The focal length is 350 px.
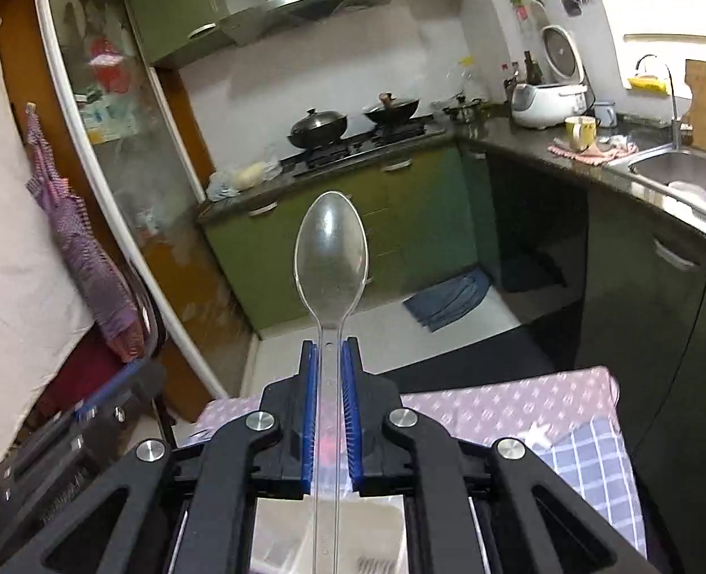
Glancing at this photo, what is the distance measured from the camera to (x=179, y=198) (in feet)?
4.801

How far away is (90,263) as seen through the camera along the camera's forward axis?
930 millimetres

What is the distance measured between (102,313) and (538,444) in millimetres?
1322

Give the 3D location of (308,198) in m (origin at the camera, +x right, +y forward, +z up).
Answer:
(-0.198, 1.543, 0.400)

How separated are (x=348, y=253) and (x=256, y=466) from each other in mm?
89

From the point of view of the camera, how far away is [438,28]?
5.386 ft

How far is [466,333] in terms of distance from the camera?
1.547 metres

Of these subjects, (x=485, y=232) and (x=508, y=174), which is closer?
(x=508, y=174)

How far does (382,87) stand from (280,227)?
41.04 inches

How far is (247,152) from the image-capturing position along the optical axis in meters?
1.895

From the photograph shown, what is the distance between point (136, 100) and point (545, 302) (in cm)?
189.8

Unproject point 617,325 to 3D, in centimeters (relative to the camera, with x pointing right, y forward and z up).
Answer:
(69.8, 72.2, -11.0)

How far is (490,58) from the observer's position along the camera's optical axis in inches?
60.20

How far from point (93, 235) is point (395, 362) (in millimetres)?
1318

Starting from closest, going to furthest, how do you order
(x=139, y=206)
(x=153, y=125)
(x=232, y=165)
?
(x=139, y=206), (x=153, y=125), (x=232, y=165)

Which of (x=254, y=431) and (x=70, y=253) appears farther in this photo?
(x=70, y=253)

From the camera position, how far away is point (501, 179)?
118.5 centimetres

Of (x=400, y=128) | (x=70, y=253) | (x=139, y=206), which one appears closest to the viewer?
(x=70, y=253)

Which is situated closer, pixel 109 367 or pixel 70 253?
pixel 70 253

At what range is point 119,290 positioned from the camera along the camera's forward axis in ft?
3.383

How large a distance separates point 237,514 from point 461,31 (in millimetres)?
2365

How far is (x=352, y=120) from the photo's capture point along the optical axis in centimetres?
187.5

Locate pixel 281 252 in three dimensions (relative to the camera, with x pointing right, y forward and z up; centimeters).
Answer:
(-34.6, 166.7, 16.9)
